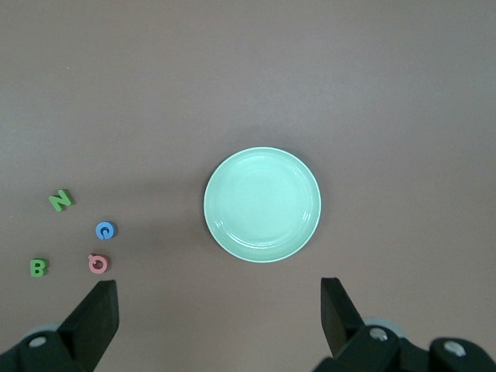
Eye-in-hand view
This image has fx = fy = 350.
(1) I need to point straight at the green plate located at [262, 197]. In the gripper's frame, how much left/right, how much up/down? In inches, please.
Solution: 2.0 in right and 2.3 in down.
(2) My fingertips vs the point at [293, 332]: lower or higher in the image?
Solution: Higher.
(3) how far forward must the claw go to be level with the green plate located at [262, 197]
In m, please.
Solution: 0.433 m.
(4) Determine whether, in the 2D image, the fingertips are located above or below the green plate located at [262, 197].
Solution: Below.
